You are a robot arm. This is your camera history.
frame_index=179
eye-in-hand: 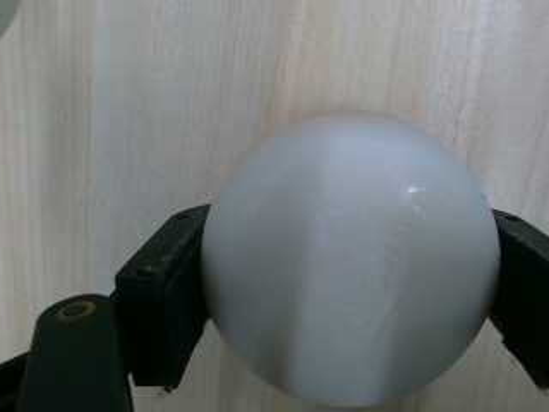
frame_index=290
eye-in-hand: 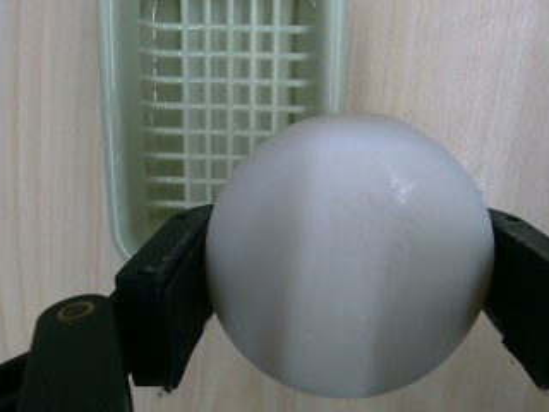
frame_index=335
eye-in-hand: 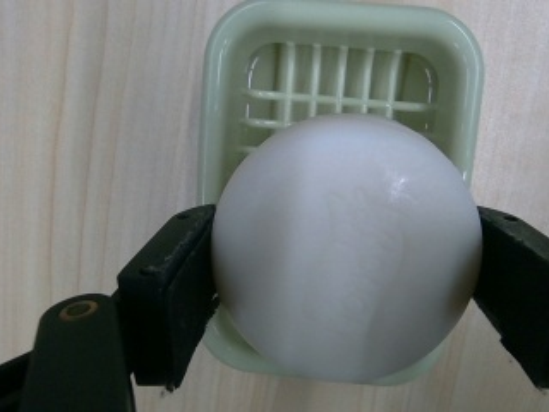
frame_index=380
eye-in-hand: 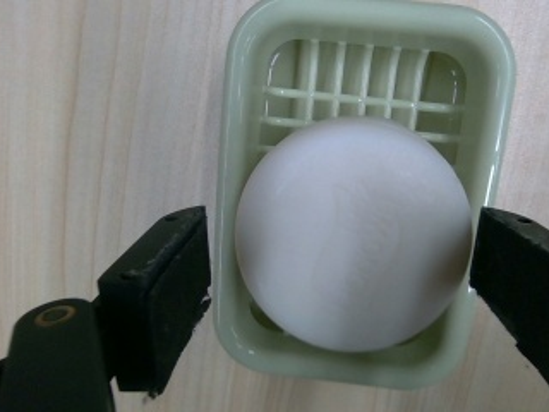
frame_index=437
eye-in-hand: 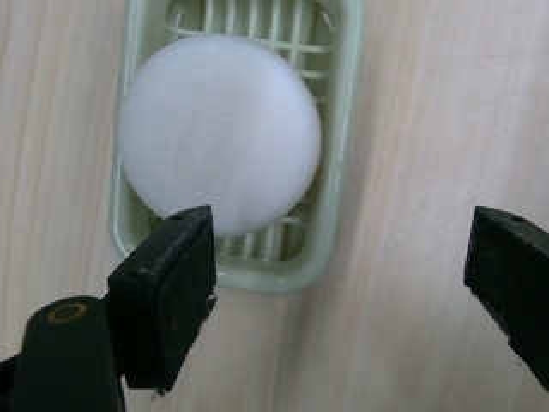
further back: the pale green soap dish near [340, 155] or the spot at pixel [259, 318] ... The spot at pixel [259, 318].
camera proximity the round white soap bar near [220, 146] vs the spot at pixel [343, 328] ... The round white soap bar near [220, 146].
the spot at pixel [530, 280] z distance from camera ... 7.1 centimeters.
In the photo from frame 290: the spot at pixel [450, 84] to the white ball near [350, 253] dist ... 11.4 centimeters.
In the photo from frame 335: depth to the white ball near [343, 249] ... 7.3 centimeters.
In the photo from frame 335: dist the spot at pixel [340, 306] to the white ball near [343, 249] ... 1.2 centimeters.
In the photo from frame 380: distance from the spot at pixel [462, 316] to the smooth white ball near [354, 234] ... 5.3 centimeters.
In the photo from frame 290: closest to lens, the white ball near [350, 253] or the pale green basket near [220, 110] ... The white ball.
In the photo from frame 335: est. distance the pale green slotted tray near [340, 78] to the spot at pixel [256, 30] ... 3.2 centimeters.
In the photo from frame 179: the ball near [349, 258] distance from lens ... 7.1 centimeters.
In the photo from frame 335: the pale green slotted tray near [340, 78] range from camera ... 12.5 centimeters.
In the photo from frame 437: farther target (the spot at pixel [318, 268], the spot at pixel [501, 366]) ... The spot at pixel [501, 366].
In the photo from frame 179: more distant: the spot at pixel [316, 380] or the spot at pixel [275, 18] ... The spot at pixel [275, 18].
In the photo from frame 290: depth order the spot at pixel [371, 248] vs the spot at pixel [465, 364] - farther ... The spot at pixel [465, 364].
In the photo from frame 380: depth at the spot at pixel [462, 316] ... 11.4 centimeters.
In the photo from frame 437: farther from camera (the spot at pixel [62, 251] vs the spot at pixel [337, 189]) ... The spot at pixel [62, 251].
